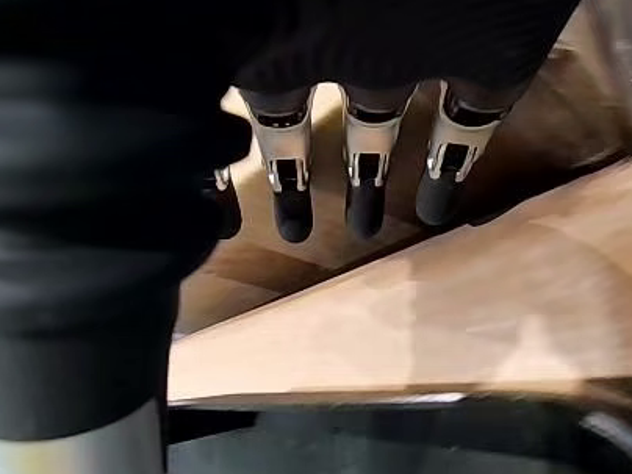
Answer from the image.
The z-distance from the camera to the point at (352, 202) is 14.8cm.
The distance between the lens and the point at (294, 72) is 7.6cm.
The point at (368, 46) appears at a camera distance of 7.2cm.
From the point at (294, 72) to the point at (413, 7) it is 1.9cm.
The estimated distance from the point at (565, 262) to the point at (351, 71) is 7.3cm.
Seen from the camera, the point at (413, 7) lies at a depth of 6.7cm.
